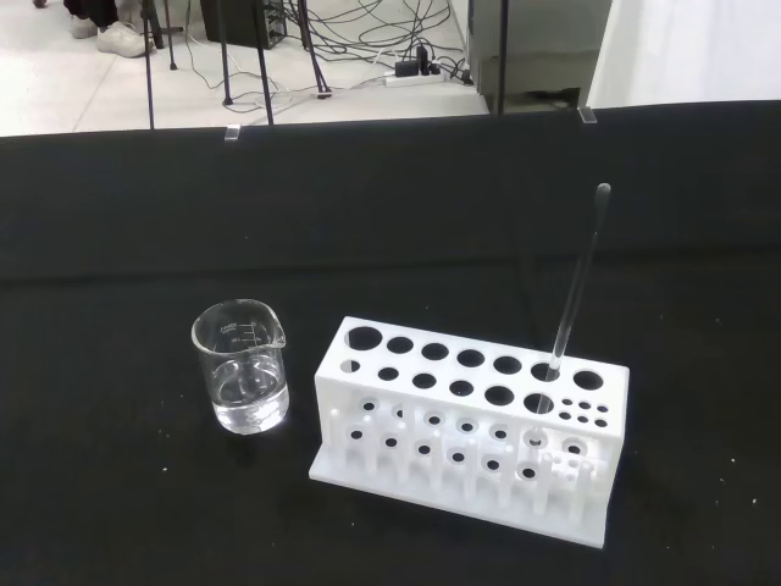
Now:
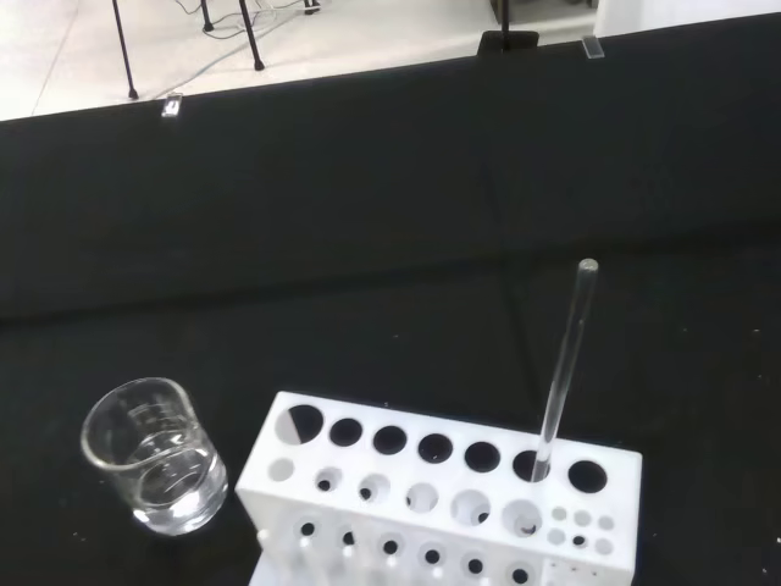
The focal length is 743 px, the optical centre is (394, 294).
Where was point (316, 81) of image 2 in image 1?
[357, 122]
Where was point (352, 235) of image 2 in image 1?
[388, 234]
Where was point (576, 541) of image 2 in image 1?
[580, 419]
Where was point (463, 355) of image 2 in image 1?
[481, 324]
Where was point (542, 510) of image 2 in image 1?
[554, 399]
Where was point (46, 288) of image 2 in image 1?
[129, 257]
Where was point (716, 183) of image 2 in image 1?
[687, 217]
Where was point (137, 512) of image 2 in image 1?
[218, 408]
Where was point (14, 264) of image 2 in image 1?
[100, 237]
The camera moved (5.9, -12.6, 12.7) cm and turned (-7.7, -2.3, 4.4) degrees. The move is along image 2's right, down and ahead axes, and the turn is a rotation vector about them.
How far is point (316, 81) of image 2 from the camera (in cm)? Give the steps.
Same point in image 1: (357, 122)
Lens distortion: small
Corrected for the turn = (357, 122) rotated by (7.7, 2.3, -4.4) degrees = (368, 16)
Disparity in y = 16 - 81 = -65 px
Pixels from centre = 16 - 294 = -278 px
Depth = (focal length * move down - pixels from centre * move ahead) / disparity = (743 * (-12.6) - (-278) * 12.7) / (-65) = (-9361.8 - (-3530.6)) / (-65) = -5831.2 / (-65) = 89.7 cm
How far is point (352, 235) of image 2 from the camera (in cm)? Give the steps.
Same point in image 1: (388, 234)
Lens distortion: small
Corrected for the turn = (388, 234) rotated by (7.7, 2.3, -4.4) degrees = (409, 131)
Disparity in y = 131 - 235 = -104 px
Pixels from centre = 131 - 294 = -163 px
Depth = (focal length * move down - pixels from centre * move ahead) / disparity = (743 * (-12.6) - (-163) * 12.7) / (-104) = (-9361.8 - (-2070.1)) / (-104) = -7291.7 / (-104) = 70.1 cm
